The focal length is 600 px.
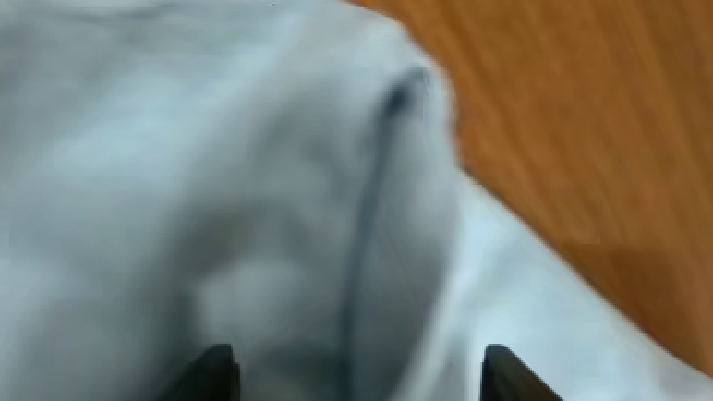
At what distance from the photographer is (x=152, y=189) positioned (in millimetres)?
98

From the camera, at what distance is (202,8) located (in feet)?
0.324

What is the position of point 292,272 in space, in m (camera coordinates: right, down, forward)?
(-0.012, 0.013, 0.111)

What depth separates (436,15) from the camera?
12.0cm

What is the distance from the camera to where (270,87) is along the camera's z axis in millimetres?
104

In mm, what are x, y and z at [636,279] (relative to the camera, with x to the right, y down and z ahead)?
(73, 21, 156)

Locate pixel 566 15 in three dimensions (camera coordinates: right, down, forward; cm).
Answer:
(4.8, -4.2, 13.3)

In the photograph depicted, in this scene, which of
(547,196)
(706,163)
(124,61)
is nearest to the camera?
(124,61)

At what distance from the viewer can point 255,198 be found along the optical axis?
0.106 metres

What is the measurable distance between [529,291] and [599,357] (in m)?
0.026

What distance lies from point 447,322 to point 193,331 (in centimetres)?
4.9

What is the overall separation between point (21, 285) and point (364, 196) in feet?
0.192

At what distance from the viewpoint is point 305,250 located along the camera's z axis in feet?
0.364

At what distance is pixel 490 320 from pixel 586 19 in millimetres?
72

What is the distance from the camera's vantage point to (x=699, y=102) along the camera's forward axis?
0.512 feet

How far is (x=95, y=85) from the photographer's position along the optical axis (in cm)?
9.4

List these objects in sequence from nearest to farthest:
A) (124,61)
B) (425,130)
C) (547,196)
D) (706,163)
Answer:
(124,61), (425,130), (547,196), (706,163)

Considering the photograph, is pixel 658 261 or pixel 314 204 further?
pixel 658 261

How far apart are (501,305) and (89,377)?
80 millimetres

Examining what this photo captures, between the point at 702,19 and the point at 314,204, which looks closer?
the point at 314,204

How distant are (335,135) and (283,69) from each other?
0.015 metres

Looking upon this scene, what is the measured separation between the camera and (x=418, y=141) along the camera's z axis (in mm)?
116

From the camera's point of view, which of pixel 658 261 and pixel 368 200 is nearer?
pixel 368 200
